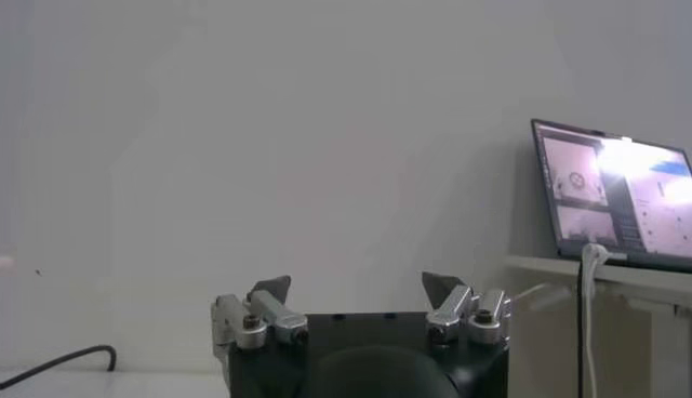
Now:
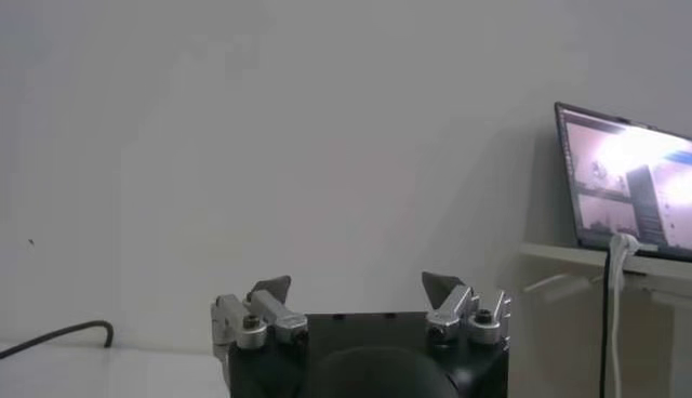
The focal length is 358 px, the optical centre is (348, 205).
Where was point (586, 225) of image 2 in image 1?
[565, 235]
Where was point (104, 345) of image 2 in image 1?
[107, 369]
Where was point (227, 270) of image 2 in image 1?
[224, 292]
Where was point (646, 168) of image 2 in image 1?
[622, 178]
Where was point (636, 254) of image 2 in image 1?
[605, 263]
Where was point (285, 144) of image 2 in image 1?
[276, 170]
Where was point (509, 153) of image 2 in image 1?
[491, 168]
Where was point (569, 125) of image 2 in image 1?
[546, 140]
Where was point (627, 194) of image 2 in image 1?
[605, 203]
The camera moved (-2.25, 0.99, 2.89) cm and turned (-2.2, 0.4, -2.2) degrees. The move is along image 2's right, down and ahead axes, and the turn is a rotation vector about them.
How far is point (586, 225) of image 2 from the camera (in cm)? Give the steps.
Match in image 1: (565, 235)
Lens distortion: small
With the camera's turn undone = (565, 235) rotated by (2.2, -0.4, 2.2) degrees = (560, 229)
Shift in x = 560 - 586 = -26 px
Pixels from centre = 560 - 348 = 212 px
Depth = (focal length * move right - pixels from centre * move ahead) / shift = (358 * (-2.25) - 212 * 2.89) / (-26) = (-805.5 - 612.68) / (-26) = -1418.18 / (-26) = 54.5 cm
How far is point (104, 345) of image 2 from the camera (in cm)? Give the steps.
Match in image 1: (107, 369)
Lens distortion: small
With the camera's turn undone = (107, 369) rotated by (2.2, -0.4, 2.2) degrees = (101, 344)
Shift in x = 101 - 104 = -3 px, too small to triangulate
Estimated depth ~ 47.8 cm
